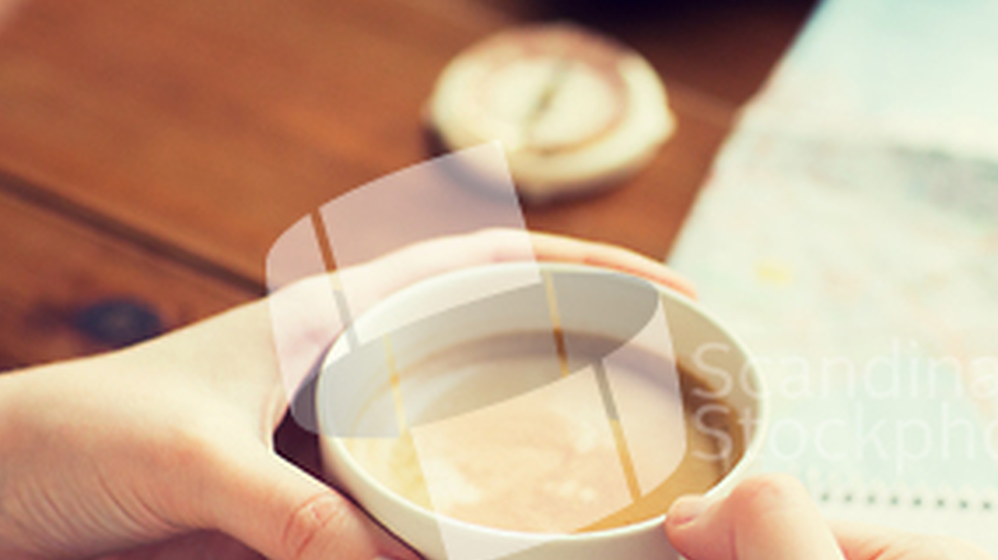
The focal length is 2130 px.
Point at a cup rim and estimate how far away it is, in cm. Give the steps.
Pixel: (537, 537)
Edges: (316, 407), (768, 404)
Span in pixels = sqrt((768 - 316)^2 + (407 - 404)^2) = 452 px
Physical span ≈ 8.9 cm
Distance from the camera = focal length * physical span / span in pixels = 2130 * 8.9 / 452 = 41.9 cm
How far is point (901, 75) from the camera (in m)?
0.658
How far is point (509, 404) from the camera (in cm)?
46.7
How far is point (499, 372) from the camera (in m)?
0.474
